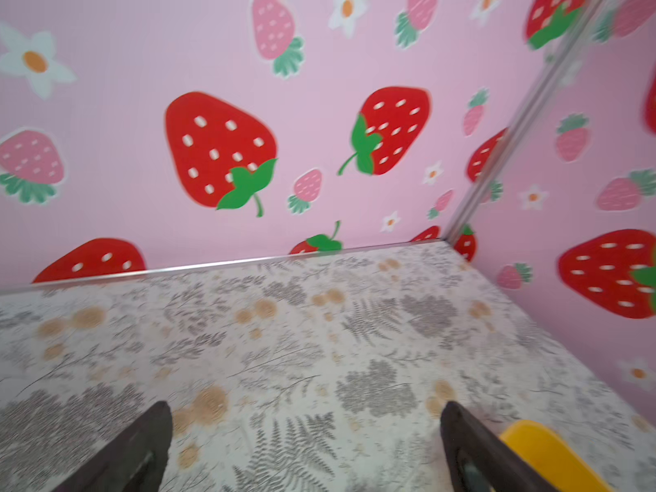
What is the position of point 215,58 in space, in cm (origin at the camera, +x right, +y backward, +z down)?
(-15.3, -36.9, -23.4)

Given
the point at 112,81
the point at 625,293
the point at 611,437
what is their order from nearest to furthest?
1. the point at 112,81
2. the point at 611,437
3. the point at 625,293

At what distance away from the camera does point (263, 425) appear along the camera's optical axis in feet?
1.116

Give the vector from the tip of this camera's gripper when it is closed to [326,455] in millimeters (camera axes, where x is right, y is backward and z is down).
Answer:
(6, -245, 192)

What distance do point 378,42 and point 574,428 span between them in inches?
26.92

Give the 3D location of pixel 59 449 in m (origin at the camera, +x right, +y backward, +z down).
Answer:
(-0.286, -0.262, 0.202)

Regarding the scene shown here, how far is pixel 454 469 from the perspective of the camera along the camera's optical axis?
0.085m

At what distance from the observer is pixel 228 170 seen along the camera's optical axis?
0.462m

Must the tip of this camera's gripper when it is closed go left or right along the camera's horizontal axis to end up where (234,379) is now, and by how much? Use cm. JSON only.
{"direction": "left", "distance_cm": 12.5}

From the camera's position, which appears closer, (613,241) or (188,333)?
(188,333)

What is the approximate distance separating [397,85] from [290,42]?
0.221m

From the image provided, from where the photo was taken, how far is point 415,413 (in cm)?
41.6

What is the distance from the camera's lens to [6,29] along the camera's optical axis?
266 millimetres

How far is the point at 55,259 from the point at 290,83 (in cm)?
44.8

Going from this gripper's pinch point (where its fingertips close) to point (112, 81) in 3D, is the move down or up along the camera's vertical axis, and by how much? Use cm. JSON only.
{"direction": "up", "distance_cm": 24.4}

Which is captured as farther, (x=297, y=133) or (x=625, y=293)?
(x=625, y=293)

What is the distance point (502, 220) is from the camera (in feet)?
2.626

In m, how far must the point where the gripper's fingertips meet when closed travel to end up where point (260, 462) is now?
0.294

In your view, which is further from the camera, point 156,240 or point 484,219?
point 484,219

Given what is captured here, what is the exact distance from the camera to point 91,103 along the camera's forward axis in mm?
328

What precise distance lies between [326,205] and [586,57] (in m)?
0.629

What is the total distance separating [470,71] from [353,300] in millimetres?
494

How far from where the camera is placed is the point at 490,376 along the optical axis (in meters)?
0.515

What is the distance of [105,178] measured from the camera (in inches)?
14.87

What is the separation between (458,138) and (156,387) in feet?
2.503

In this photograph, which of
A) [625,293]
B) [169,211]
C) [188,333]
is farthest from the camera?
[625,293]

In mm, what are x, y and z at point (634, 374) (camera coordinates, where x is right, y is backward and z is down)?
(625, -602, 246)
